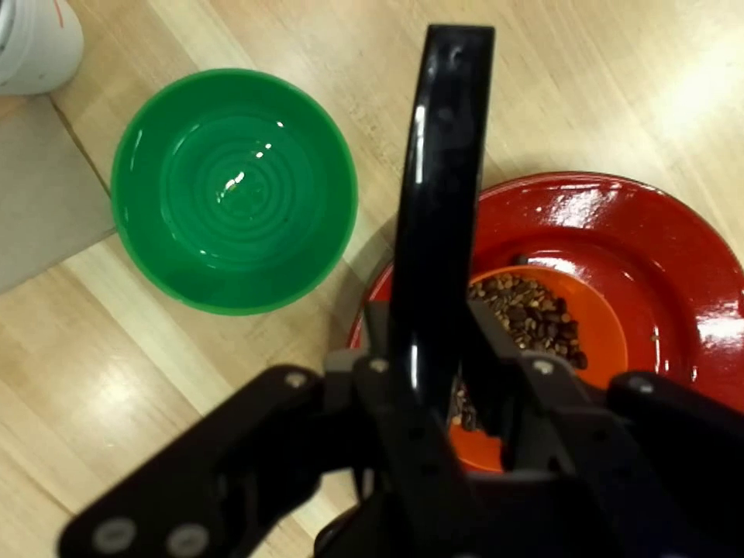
Q1. For my lab report, what is the width of the green bowl (millimetres)? Digits only.
A1. 119

